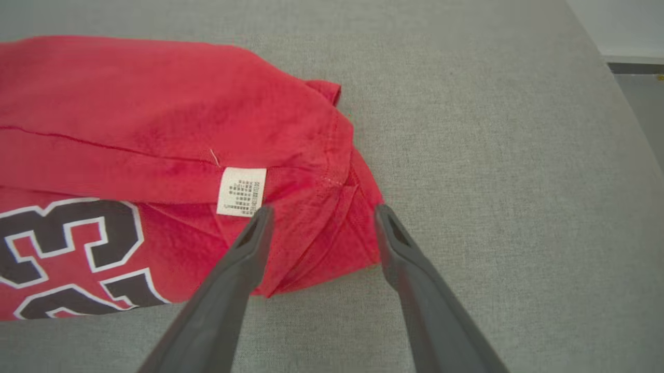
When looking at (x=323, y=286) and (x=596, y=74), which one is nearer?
(x=323, y=286)

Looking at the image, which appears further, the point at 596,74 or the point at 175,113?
the point at 596,74

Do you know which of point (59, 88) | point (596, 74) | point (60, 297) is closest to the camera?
point (60, 297)

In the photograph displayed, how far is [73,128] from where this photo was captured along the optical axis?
15.5cm

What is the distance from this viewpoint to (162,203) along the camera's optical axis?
6.11 inches

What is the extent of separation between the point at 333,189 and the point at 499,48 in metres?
0.215

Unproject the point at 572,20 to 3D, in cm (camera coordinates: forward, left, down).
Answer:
(25.5, -25.9, -20.1)

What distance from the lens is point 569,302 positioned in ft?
0.542

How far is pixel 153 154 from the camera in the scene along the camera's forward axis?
15.7 cm

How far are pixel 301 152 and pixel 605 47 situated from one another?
843 millimetres

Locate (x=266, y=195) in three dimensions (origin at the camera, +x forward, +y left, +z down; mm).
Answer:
(160, 42, -7)

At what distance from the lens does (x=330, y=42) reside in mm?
226

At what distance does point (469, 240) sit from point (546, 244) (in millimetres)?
56

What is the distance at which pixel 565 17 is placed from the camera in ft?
0.838

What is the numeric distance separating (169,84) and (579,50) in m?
0.368

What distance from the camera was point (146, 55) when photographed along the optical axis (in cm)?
17.1

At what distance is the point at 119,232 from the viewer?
14.5cm

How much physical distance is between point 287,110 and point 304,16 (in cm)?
14.0

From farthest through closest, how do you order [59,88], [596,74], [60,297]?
1. [596,74]
2. [59,88]
3. [60,297]

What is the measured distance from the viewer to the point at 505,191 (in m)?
0.183

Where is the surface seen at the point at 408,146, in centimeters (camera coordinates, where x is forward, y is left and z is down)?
(19.3, -5.8, -4.5)

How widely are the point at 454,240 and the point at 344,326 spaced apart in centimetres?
9.5

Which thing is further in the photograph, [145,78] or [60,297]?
[145,78]
